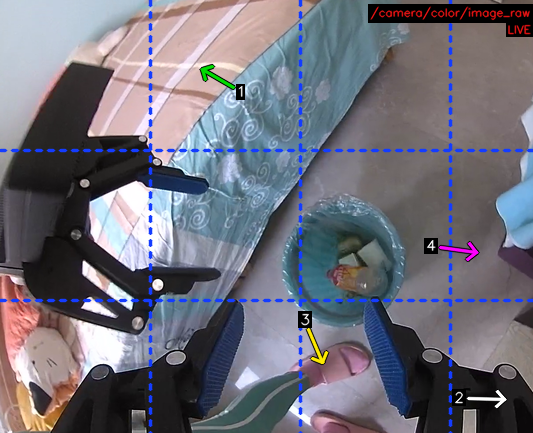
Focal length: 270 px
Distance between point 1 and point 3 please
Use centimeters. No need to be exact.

81 centimetres

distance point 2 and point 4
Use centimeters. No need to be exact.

72 centimetres

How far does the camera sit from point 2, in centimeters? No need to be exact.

4 centimetres

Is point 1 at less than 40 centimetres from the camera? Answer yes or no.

no

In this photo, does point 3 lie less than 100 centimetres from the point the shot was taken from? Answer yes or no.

yes

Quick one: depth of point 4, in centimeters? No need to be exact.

56 centimetres

